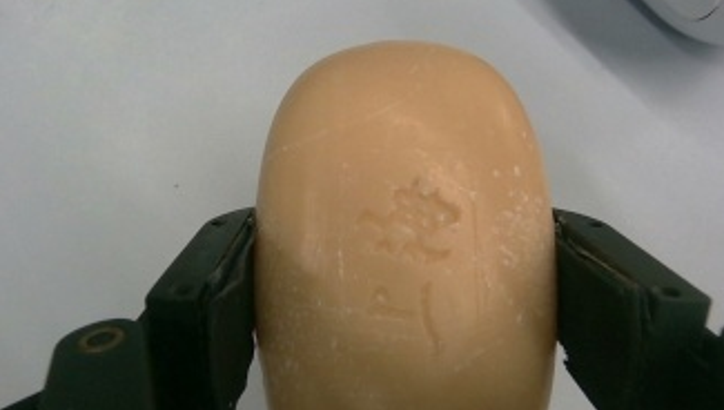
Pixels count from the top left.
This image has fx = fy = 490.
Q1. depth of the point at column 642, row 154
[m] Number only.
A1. 0.202

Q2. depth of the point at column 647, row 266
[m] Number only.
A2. 0.073

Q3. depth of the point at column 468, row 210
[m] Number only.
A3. 0.073

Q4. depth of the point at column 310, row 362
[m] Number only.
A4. 0.074

